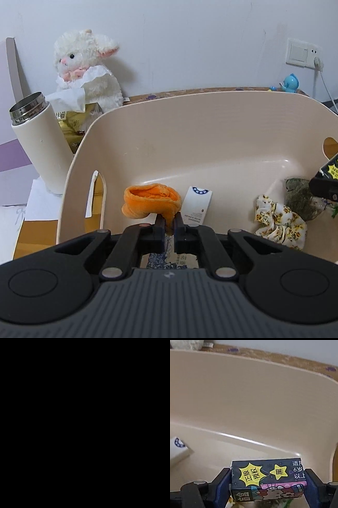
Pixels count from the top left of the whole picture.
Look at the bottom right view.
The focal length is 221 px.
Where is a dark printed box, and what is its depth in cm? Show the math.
Position in the image: (268, 478)
Endpoints: (267, 459), (269, 500)
Size in pixels = sqrt((269 - 267)^2 + (500 - 459)^2) = 41 px
True size ≈ 2.5 cm
Distance = focal length * true size / size in pixels = 221 * 2.5 / 41 = 13.5 cm
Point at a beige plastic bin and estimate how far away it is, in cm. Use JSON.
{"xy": [216, 381], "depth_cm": 26.4}
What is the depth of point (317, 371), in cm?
50.2
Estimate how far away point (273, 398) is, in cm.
26.3
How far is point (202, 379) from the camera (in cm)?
26.7
